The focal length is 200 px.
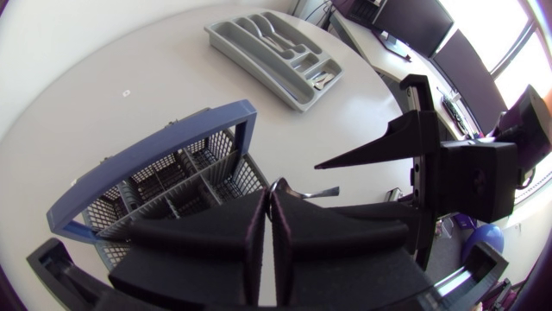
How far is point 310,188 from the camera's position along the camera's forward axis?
37.4 cm

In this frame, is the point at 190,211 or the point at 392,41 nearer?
the point at 190,211

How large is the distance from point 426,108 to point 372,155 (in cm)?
6.4

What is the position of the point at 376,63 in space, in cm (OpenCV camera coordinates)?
(52.5, -37.4, 78.8)

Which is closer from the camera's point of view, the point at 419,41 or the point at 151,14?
the point at 151,14

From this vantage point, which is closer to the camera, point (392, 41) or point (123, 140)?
point (123, 140)

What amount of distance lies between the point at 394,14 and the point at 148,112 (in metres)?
1.25

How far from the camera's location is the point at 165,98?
0.38 m

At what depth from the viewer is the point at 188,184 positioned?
216mm

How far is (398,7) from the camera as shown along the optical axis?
0.72m

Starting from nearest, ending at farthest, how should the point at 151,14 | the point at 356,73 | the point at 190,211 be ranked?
the point at 190,211
the point at 151,14
the point at 356,73

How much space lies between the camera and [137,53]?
41.9 cm

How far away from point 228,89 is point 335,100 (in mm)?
299

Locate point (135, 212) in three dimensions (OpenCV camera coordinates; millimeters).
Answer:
(-147, 79, 171)

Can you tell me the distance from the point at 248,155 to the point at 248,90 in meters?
0.25

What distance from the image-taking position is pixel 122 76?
371 mm

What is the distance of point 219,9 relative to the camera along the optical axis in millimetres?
635

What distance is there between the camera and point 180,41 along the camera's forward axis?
482 millimetres

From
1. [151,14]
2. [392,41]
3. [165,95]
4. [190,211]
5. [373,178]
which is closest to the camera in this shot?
[190,211]

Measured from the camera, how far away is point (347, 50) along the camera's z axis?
0.74 m

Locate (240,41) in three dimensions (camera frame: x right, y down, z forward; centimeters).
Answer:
(-8.1, -29.1, 51.5)

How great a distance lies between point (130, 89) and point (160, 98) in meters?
0.09

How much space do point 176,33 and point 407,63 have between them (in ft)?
4.50
